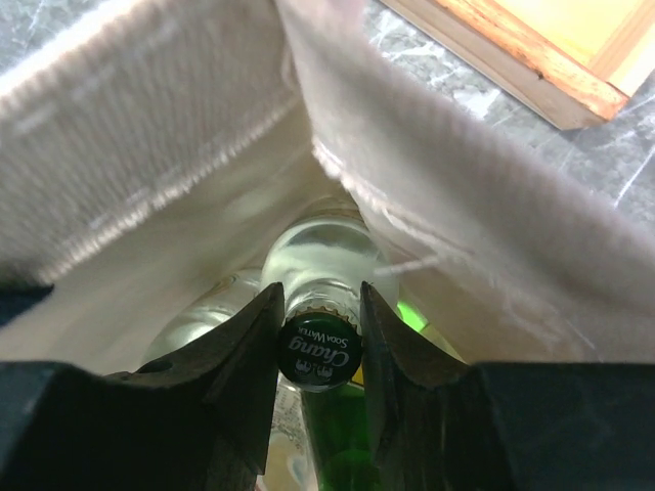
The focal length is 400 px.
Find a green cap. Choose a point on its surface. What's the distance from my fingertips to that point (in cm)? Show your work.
Where the fingertips would meet: at (320, 293), depth ≈ 14.9 cm
Green cap: at (319, 345), depth ≈ 12.3 cm
Forward = object depth - fingertip depth = 12.3 - 14.9 = -2.6 cm
Right of the fingertips ≈ 0.1 cm
Down from the fingertips ≈ 1.3 cm
Distance = √(forward² + right² + down²) = √((-2.6)² + 0.1² + 1.3²) = 2.9 cm
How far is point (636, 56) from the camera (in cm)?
20.4
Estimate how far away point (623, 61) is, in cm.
20.7
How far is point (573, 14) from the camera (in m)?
0.244
